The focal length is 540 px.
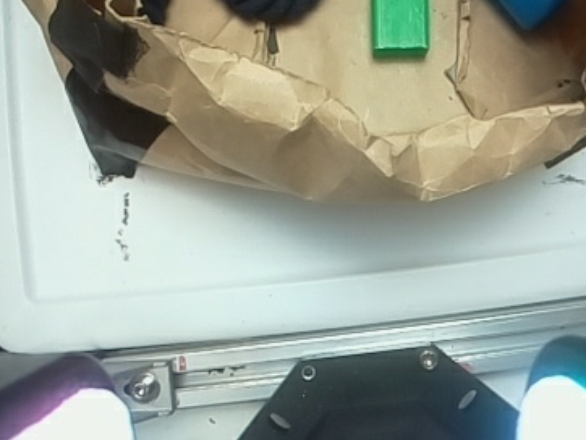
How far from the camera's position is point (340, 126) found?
182mm

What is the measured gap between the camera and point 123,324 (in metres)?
0.289

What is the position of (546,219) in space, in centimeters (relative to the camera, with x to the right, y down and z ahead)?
(13.5, 0.0, 27.8)

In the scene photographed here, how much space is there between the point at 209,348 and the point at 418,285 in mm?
116

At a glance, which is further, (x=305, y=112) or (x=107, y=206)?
(x=107, y=206)

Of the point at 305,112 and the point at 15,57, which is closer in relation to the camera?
the point at 305,112

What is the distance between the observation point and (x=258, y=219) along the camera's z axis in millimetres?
286

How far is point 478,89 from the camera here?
280 mm

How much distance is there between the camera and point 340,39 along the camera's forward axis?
0.286m

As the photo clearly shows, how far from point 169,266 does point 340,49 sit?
14.9cm

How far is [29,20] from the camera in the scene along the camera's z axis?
296 mm

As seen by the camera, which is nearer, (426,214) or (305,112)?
(305,112)

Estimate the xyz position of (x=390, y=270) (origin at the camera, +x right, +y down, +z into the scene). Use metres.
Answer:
(0.051, 0.027, 0.282)

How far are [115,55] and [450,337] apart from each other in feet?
0.691

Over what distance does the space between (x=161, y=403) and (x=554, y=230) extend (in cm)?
22.8

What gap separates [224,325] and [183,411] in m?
0.051

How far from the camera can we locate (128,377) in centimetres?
28.7

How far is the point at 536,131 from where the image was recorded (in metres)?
0.185

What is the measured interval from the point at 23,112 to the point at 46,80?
0.022m

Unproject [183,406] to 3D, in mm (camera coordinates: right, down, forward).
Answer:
(-58, 99, 287)

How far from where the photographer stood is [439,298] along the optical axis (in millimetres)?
280
